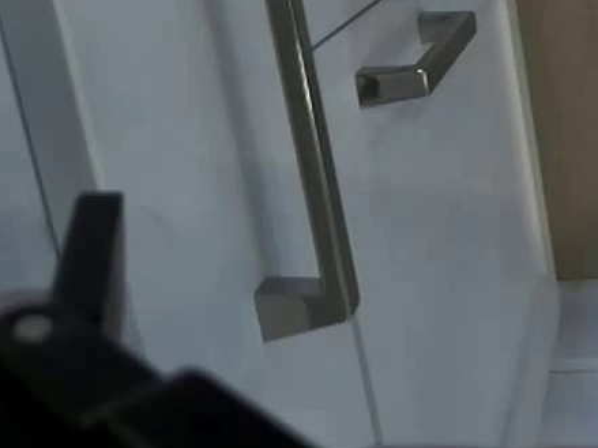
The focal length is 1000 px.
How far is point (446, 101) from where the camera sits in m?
0.635

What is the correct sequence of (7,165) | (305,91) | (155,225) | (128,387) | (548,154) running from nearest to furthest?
(128,387) < (7,165) < (155,225) < (305,91) < (548,154)

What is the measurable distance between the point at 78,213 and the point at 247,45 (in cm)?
19.4

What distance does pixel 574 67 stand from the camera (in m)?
1.044

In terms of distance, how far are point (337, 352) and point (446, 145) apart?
0.851ft

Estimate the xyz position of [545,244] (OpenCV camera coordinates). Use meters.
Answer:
(0.239, 0.018, 1.015)

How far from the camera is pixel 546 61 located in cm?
105.3

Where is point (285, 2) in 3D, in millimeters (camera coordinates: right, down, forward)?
(-4, -66, 293)

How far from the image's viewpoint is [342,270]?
0.327 m

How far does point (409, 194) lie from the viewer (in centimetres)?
52.5

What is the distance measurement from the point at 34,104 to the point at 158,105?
1.65 inches

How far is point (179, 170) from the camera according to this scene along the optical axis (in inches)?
11.20

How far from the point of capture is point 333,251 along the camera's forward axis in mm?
328

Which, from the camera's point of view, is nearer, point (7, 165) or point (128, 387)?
point (128, 387)

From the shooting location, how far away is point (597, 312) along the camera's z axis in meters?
1.046

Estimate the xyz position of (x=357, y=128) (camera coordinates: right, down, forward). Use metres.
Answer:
(0.026, -0.043, 0.450)

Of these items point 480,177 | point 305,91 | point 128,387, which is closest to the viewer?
point 128,387

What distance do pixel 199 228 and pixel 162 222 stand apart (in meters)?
0.023

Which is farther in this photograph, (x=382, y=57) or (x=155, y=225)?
(x=382, y=57)

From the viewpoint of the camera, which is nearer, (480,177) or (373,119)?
(373,119)

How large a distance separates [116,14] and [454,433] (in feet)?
1.234

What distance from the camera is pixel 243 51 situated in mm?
329

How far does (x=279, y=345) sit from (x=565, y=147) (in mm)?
793
